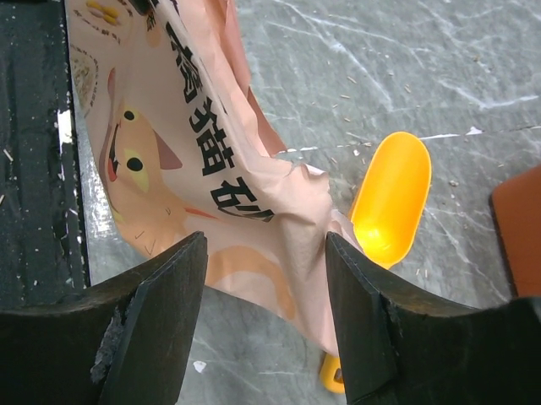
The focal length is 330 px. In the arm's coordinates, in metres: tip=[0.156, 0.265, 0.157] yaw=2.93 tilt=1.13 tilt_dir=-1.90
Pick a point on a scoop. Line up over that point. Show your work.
Scoop: at (387, 207)
Going straight down, the gripper lands at: (264, 241)
Error right in the picture: about 0.139 m
Error up in the picture: about 0.050 m
Picture right, in the arm's axes = (cos(yaw), sin(yaw)) = (cos(2.93), sin(2.93)) = (-0.978, 0.210)
Picture up, in the arm's axes = (-sin(yaw), cos(yaw)) = (-0.210, -0.978)
Move = error right * picture right + error up * picture up = 0.139 * (-0.978, 0.210) + 0.050 * (-0.210, -0.978) = (-0.146, -0.020) m
Goal = tip + move = (0.156, 0.265) + (-0.146, -0.020) = (0.010, 0.245) m
Distance to move = sqrt((-0.146)^2 + (-0.020)^2) = 0.147 m
Lined up before the move (within 0.02 m)? 0.147 >= 0.02, so no
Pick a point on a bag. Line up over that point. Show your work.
Bag: at (184, 143)
Going straight down, the gripper lands at: (264, 241)
Error right in the picture: about -0.038 m
Error up in the picture: about 0.042 m
Picture right, in the arm's axes = (cos(yaw), sin(yaw)) = (cos(2.93), sin(2.93)) = (-0.978, 0.210)
Picture up, in the arm's axes = (-sin(yaw), cos(yaw)) = (-0.210, -0.978)
Move = error right * picture right + error up * picture up = -0.038 * (-0.978, 0.210) + 0.042 * (-0.210, -0.978) = (0.028, -0.049) m
Goal = tip + move = (0.156, 0.265) + (0.028, -0.049) = (0.184, 0.216) m
Distance to move = sqrt(0.028^2 + (-0.049)^2) = 0.056 m
Lined up before the move (within 0.02 m)? 0.056 >= 0.02, so no
